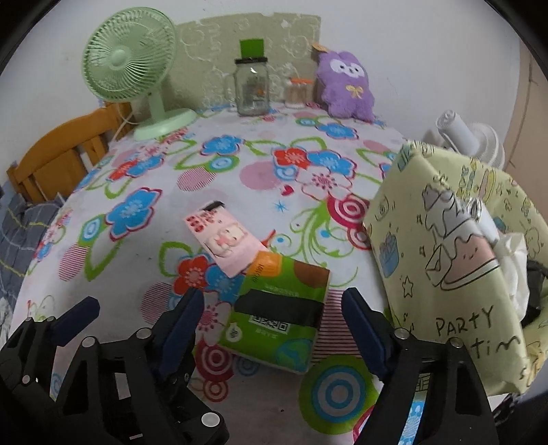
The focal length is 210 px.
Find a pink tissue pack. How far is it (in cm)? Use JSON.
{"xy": [224, 241], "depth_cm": 17.4}
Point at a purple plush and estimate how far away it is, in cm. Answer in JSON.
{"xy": [346, 87], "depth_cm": 37.8}
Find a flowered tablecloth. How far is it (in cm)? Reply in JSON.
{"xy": [240, 171], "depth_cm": 26.2}
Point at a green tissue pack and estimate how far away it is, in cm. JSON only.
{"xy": [279, 313], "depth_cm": 11.9}
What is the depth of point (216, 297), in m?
0.151
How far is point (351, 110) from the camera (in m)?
0.403
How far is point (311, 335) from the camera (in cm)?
11.1
